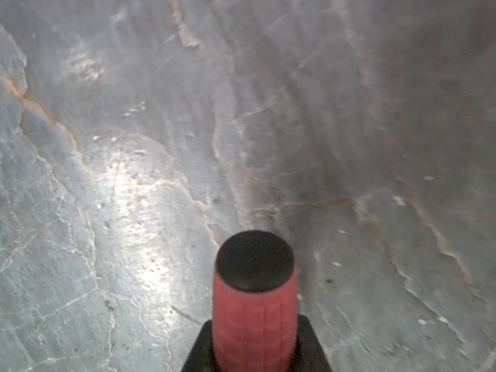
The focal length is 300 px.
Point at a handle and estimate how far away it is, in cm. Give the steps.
Position in the image: (245, 352)
Edges: (212, 335), (296, 336)
Apparent span = sqrt((296 - 212)^2 + (336 - 335)^2) = 84 px
True span ≈ 1.9 cm
Depth = focal length * true span / apparent span = 300 * 1.9 / 84 = 6.8 cm
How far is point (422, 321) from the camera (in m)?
0.143
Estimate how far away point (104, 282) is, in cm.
13.2
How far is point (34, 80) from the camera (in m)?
0.111
